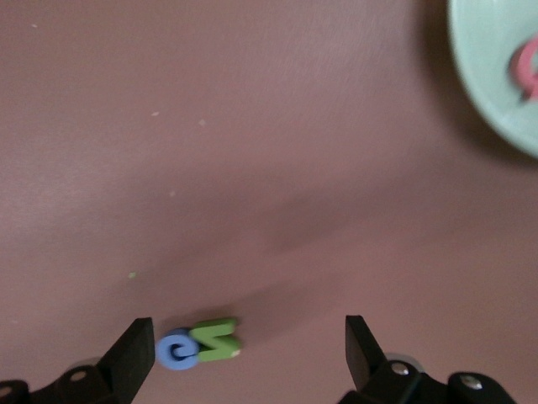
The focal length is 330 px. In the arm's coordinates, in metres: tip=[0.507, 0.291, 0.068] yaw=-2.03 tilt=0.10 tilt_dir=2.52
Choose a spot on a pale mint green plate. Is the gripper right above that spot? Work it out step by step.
Pale mint green plate: at (488, 29)
Where the gripper would land: (256, 264)
Offset right in the picture ≈ 0.144 m
Offset up in the picture ≈ 0.154 m
Picture right, in the arm's axes = (cos(yaw), sin(yaw)) = (cos(-2.03), sin(-2.03)) = (-0.443, -0.896)
Picture up, in the arm's axes = (-sin(yaw), cos(yaw)) = (0.896, -0.443)
Move = offset right × picture right + offset up × picture up = 0.144 × (-0.443, -0.896) + 0.154 × (0.896, -0.443) = (0.074, -0.197) m
Goal = tip + move = (0.507, 0.291) + (0.074, -0.197) = (0.581, 0.094) m
Distance to move = √(0.074² + (-0.197)²) = 0.210 m
Lined up (within 0.02 m)? 0.210 ≥ 0.02, so no
